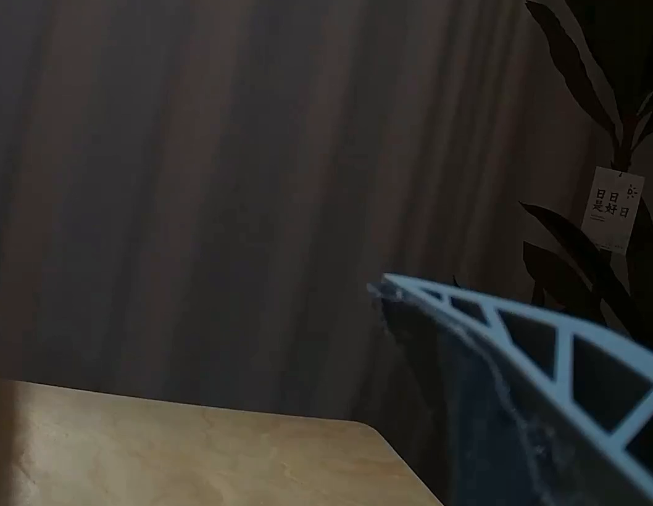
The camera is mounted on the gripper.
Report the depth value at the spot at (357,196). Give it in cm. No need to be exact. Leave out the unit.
117
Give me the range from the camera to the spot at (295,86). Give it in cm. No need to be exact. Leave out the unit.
107
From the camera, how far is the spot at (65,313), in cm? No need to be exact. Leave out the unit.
101
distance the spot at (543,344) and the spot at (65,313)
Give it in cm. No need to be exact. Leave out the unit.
104
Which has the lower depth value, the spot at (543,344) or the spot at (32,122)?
spot at (543,344)
